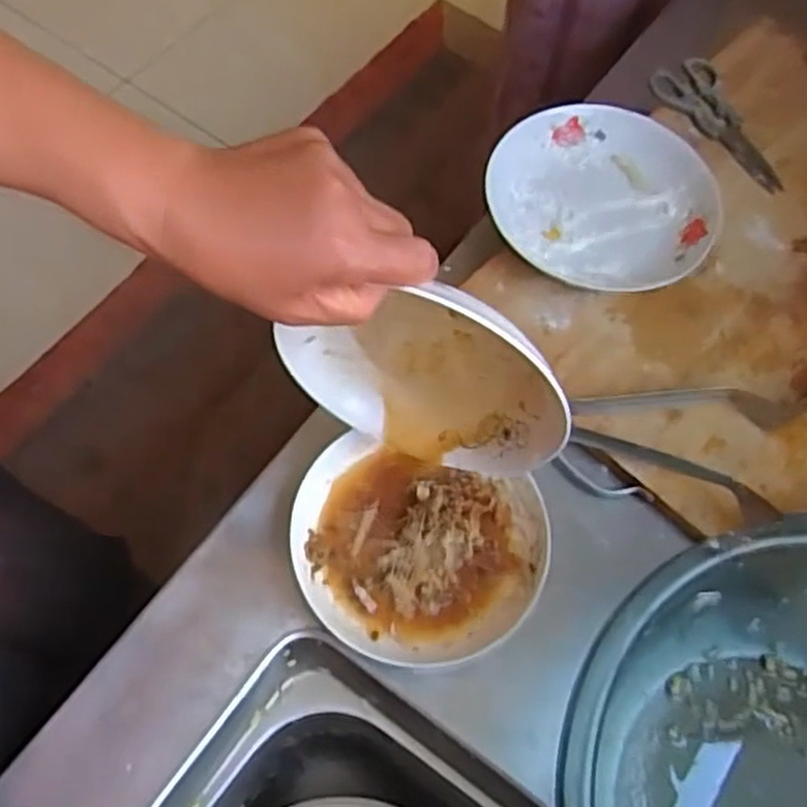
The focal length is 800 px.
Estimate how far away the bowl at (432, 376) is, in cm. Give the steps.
Edges: (274, 325), (570, 435)
Real span ≈ 18.4 cm
Apparent span = sqrt((570 - 274)^2 + (435 - 325)^2) = 316 px
Distance = focal length * real span / apparent span = 800 * 18.4 / 316 = 46.6 cm
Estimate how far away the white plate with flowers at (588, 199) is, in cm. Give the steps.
Edges: (485, 197), (721, 197)
Real span ≈ 19.7 cm
Apparent span = 721 - 485 = 236 px
Distance = focal length * real span / apparent span = 800 * 19.7 / 236 = 66.8 cm
